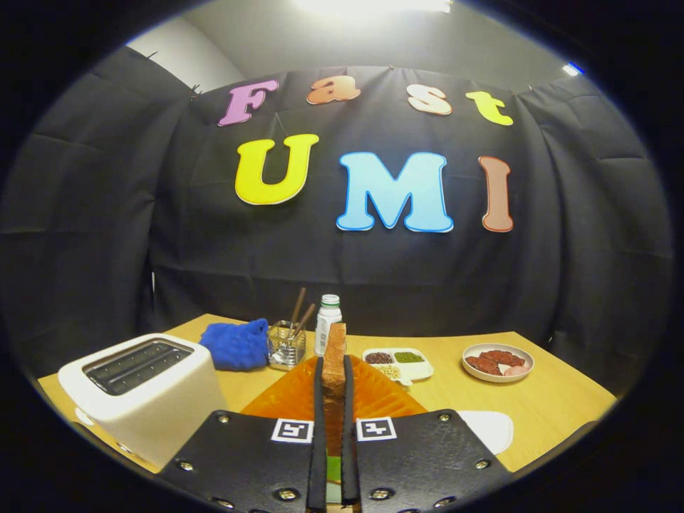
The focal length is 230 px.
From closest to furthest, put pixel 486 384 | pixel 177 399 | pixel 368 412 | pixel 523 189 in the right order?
1. pixel 368 412
2. pixel 177 399
3. pixel 486 384
4. pixel 523 189

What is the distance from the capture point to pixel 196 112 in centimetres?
78.6

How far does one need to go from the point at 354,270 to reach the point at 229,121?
0.915 m

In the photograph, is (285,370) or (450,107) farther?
(450,107)

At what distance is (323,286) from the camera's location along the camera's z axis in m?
0.712

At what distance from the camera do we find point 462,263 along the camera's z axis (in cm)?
66.5

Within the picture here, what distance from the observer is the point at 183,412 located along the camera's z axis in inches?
5.72

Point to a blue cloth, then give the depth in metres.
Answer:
[236, 344], 0.457 metres

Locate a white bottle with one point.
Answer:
[328,322]

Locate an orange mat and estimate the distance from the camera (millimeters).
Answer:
[293, 395], 89 millimeters

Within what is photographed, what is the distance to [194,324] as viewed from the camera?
25.16 inches

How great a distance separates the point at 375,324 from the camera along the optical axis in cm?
69.5

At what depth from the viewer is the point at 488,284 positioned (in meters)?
0.665

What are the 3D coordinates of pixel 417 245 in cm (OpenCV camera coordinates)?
(22.7, -3.9, 67.3)

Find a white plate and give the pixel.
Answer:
(490, 429)

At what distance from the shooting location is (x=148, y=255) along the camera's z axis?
79.9cm

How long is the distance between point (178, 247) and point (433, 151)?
103.7 cm

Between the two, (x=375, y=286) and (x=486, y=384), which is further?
(x=375, y=286)

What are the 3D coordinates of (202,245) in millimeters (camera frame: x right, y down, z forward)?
(-520, -53, 764)

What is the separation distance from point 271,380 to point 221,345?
0.469ft

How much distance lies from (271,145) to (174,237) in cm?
57.4

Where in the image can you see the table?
(557, 406)

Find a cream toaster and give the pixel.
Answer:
(147, 392)
